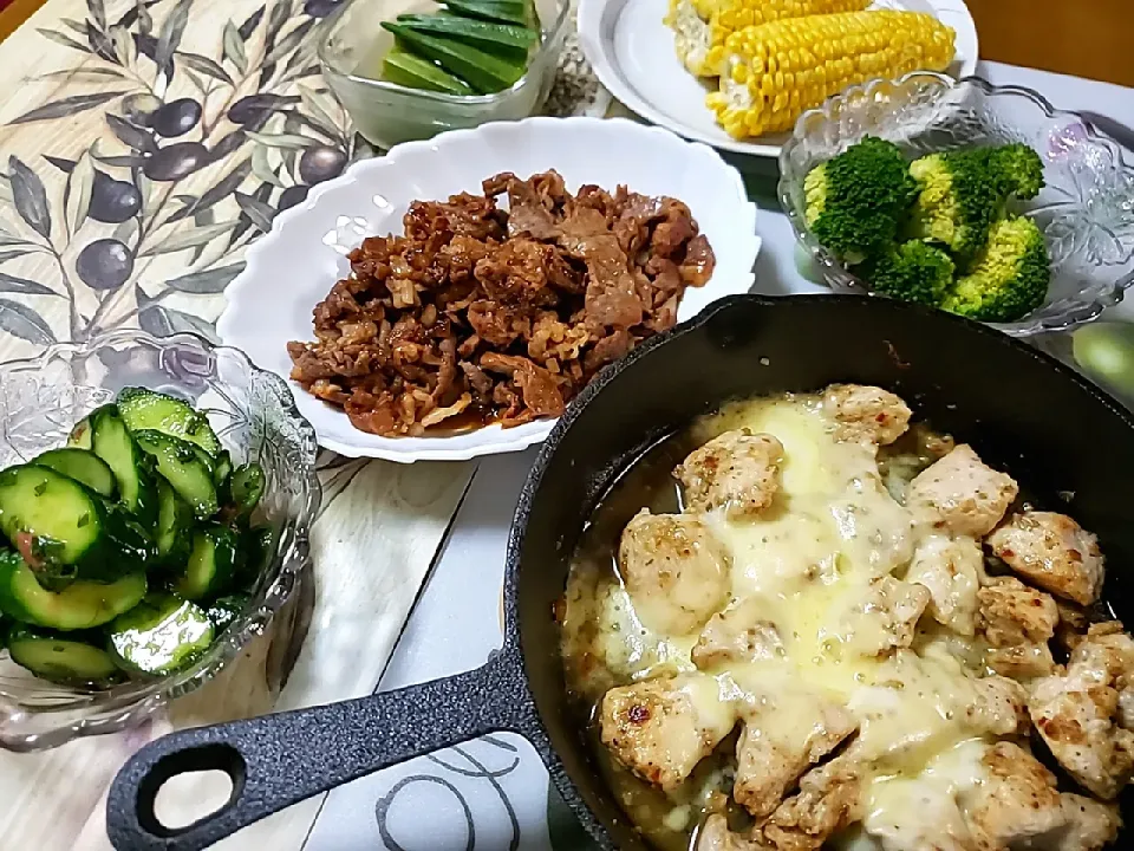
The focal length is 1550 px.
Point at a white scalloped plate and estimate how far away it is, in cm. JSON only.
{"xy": [443, 175], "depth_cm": 73.2}
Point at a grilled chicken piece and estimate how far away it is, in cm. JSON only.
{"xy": [665, 726], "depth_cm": 53.4}
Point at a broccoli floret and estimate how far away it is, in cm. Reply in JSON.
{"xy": [970, 193], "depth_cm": 67.4}
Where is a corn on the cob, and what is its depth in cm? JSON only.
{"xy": [820, 64], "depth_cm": 74.2}
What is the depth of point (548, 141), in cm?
73.9
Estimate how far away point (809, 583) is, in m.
0.560
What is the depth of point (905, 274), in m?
0.672
